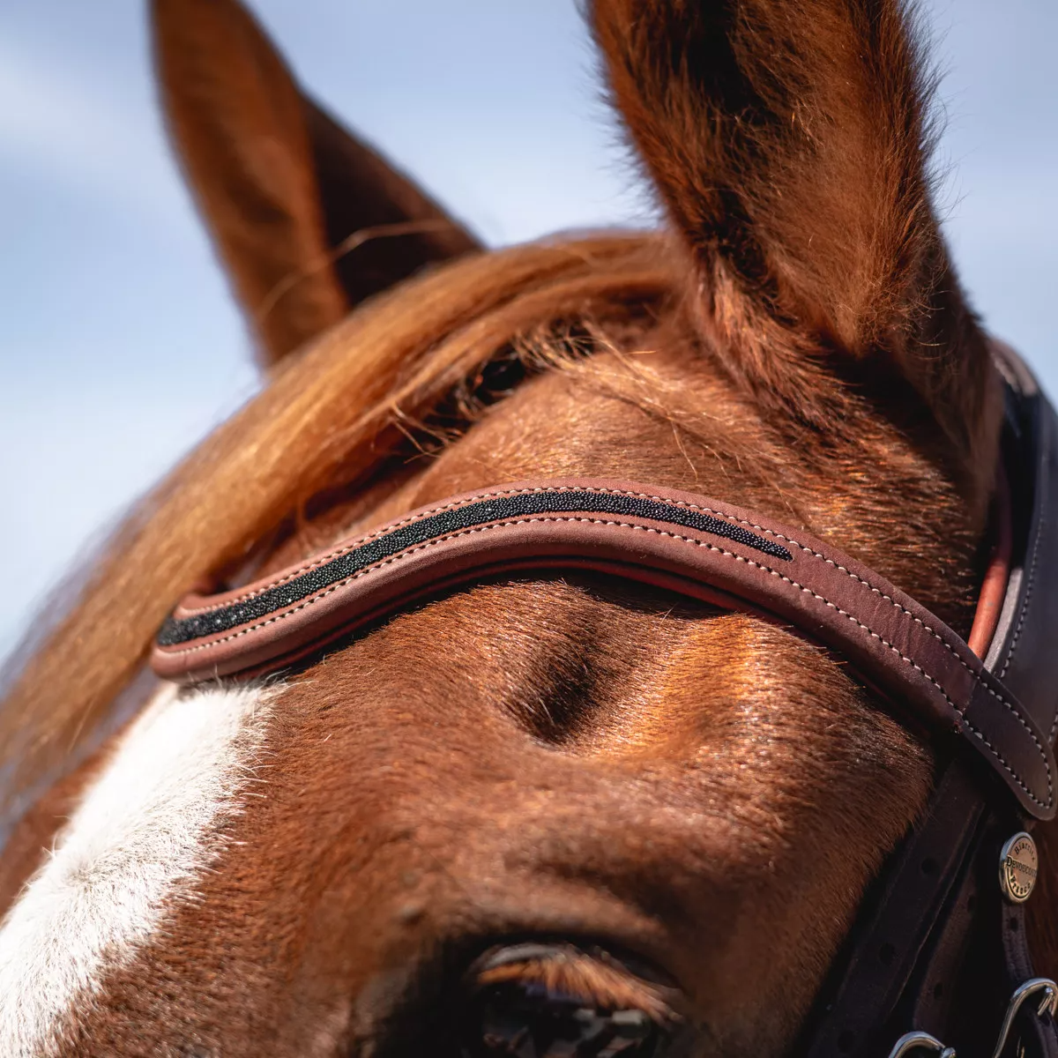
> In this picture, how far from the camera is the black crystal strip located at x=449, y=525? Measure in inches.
about 13.6 inches
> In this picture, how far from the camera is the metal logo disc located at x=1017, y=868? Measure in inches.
about 13.7 inches
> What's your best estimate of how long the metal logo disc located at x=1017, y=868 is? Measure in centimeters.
about 1.6 centimeters
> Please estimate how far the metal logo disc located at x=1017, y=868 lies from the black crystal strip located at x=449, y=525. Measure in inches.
about 5.8 inches
